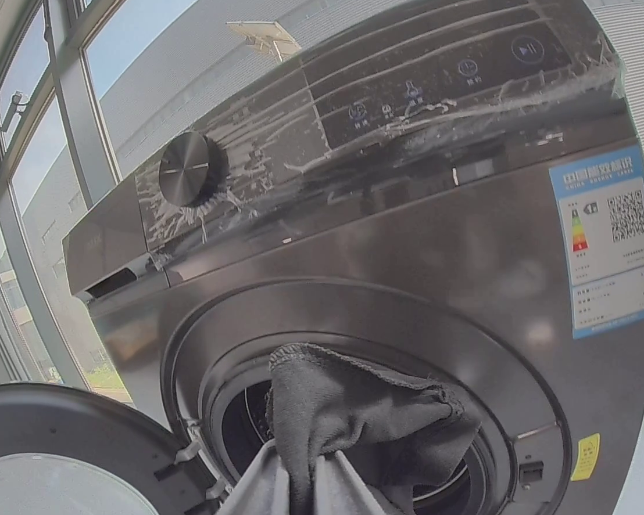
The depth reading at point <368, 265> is 8 inches.
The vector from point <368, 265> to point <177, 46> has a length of 48 inches.
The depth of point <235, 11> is 32 inches.
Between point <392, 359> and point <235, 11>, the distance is 44 inches.
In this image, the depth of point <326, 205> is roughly 8 inches.
